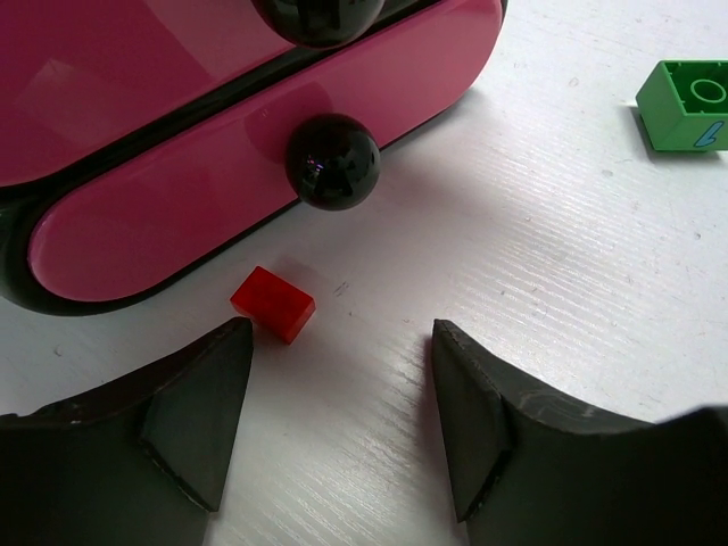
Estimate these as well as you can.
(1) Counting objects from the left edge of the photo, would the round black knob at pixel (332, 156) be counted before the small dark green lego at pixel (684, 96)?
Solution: yes
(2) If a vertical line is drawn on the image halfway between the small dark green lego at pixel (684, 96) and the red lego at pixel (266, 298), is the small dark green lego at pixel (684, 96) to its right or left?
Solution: right
